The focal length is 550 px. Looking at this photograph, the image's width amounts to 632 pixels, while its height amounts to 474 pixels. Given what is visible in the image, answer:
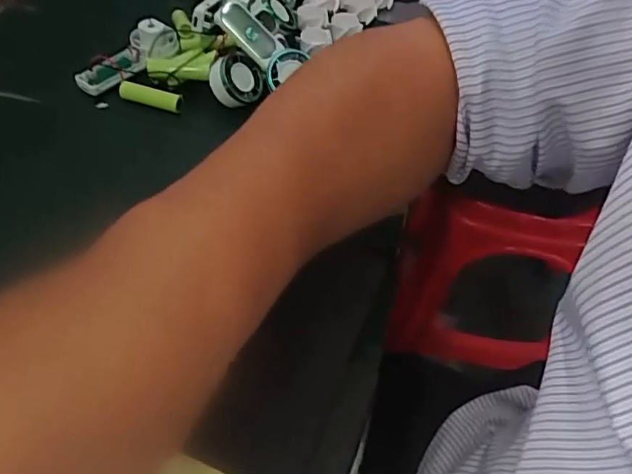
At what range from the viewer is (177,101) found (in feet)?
1.416

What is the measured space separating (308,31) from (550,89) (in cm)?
26.0

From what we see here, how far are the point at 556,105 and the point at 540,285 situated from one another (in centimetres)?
96.2

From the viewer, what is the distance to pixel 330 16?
0.514 m

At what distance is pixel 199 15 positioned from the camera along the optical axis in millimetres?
444

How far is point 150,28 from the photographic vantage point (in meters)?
0.459

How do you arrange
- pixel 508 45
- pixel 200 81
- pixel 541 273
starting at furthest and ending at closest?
pixel 541 273
pixel 200 81
pixel 508 45

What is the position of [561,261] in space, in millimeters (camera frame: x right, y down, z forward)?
(366, 36, 825)

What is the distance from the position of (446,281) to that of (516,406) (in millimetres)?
449

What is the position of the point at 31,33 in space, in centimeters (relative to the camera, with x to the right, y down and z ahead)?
(-26.3, -18.8, 51.1)

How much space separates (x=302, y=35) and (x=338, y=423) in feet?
1.085

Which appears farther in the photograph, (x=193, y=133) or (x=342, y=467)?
(x=193, y=133)

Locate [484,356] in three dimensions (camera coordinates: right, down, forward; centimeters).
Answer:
(29.8, 21.2, 98.0)

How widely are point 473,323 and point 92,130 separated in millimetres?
943

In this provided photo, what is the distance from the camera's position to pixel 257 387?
0.984 ft

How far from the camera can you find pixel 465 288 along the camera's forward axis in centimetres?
117.0

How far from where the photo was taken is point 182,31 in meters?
0.472

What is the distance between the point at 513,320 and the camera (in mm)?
1168

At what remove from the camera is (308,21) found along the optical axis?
49.8 cm

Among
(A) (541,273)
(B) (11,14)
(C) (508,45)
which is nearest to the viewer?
(C) (508,45)

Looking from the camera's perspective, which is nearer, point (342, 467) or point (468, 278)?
point (342, 467)

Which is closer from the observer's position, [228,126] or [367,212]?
[367,212]
